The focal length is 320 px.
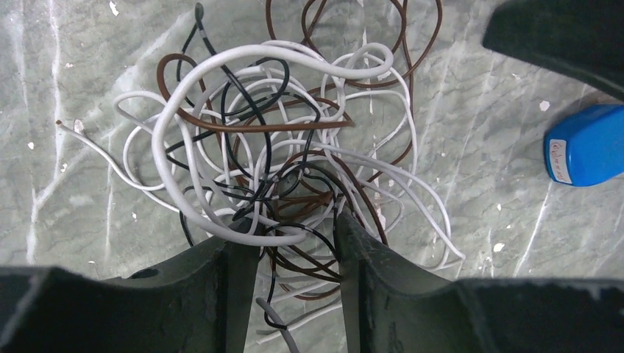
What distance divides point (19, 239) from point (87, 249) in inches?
1.05

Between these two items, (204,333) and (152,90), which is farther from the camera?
(152,90)

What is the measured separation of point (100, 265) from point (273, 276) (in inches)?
3.32

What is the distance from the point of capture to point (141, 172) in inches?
5.76

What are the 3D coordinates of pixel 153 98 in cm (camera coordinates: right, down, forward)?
(-7.0, -3.6, 14.1)

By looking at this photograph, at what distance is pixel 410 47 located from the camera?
0.544ft

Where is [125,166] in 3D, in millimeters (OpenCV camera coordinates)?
(-85, -5, 144)

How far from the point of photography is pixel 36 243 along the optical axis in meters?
0.142

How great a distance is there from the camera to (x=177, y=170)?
0.492ft

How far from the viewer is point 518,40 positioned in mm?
85

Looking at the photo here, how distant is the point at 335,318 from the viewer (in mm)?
191

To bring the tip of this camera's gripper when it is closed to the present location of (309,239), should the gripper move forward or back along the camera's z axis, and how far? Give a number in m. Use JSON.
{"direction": "forward", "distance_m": 0.026}

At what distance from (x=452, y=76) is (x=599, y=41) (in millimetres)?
104

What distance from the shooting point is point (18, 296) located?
0.032 m

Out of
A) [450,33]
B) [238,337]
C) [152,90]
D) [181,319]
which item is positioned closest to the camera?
[181,319]

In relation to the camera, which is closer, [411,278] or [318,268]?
[411,278]

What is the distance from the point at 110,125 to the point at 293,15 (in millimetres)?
97

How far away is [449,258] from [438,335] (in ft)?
0.580

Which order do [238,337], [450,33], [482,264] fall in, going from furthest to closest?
[482,264] → [450,33] → [238,337]

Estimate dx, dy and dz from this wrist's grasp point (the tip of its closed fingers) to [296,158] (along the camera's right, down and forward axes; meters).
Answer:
(-0.001, -0.028, 0.011)

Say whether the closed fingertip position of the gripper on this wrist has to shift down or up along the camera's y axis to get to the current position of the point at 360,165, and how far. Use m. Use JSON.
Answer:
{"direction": "up", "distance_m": 0.024}

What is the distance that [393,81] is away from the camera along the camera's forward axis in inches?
6.59

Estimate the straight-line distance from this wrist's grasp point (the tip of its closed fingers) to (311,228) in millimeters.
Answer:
17

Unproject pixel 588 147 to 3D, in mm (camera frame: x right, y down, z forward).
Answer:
(164, -18, 186)

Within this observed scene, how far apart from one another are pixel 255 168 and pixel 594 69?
0.127m

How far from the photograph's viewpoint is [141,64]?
0.449ft
